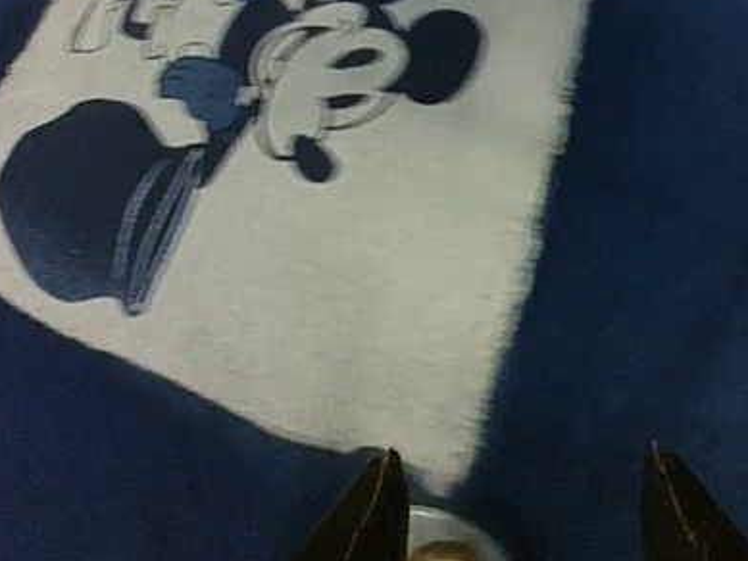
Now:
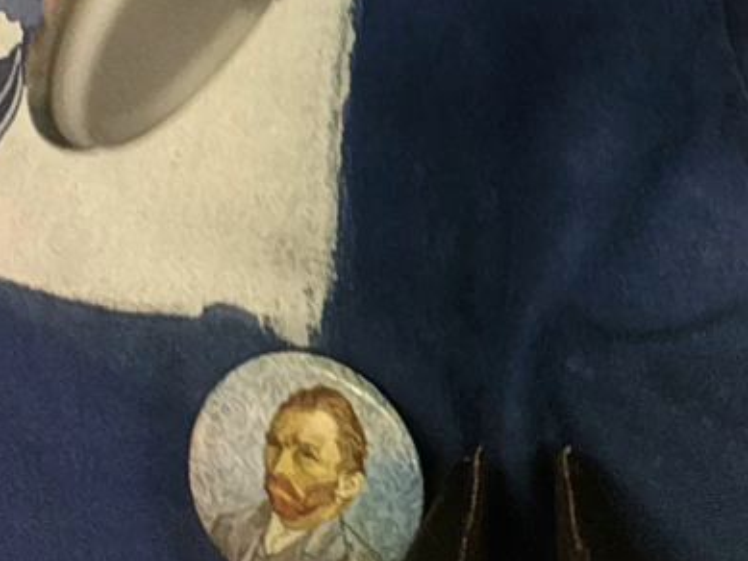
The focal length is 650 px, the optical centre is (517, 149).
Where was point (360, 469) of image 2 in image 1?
out of view
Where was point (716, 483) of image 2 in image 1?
out of view
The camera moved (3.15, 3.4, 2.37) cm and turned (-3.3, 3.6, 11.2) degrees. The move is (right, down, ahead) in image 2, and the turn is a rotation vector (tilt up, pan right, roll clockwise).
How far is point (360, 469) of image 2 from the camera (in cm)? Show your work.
Same point in image 1: out of view, so can't triangulate
Estimated depth: about 9.5 cm
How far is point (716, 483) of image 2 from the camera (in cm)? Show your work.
Same point in image 1: out of view, so can't triangulate
Estimated depth: about 9.3 cm
